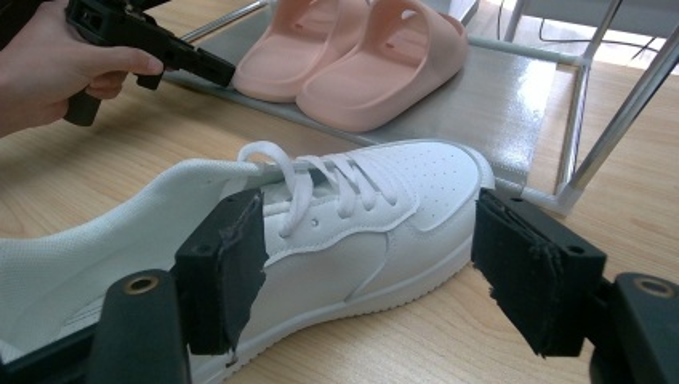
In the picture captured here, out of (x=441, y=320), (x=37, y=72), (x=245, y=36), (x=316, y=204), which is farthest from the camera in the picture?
(x=245, y=36)

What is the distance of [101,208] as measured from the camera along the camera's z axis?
10.62 inches

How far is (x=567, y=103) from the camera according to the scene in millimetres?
357

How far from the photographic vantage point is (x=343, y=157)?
0.20m

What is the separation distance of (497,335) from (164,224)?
0.19m

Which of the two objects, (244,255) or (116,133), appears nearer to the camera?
(244,255)

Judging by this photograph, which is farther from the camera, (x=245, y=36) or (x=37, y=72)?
(x=245, y=36)

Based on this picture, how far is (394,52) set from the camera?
15.68 inches

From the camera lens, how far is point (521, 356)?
19.0 centimetres

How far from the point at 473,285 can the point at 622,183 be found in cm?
16.9

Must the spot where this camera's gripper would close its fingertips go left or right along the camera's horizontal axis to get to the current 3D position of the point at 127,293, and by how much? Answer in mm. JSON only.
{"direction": "left", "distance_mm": 47}

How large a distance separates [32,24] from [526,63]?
0.48 m

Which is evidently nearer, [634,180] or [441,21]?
[634,180]

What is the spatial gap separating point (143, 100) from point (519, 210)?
402 mm

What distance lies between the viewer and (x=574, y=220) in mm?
255

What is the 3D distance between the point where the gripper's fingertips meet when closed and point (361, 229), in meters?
0.05

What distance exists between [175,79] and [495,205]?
40.3cm

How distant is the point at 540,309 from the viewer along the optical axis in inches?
2.86

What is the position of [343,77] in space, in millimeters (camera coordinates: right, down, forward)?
(5, -106, 326)

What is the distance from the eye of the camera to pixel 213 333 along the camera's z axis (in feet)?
0.23

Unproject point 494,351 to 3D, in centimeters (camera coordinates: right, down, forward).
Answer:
(8.7, 8.9, 19.2)

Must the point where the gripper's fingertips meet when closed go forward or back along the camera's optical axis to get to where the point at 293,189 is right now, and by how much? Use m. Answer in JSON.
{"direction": "forward", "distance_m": 0.046}

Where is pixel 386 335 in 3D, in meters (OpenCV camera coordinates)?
(0.028, 0.083, 0.200)

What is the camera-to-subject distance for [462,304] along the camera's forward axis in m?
0.21

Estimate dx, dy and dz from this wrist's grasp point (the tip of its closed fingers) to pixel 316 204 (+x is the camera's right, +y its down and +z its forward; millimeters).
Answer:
(-18, -1, 38)

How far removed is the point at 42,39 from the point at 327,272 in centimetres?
28.1

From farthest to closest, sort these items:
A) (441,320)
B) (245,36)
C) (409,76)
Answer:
(245,36)
(409,76)
(441,320)
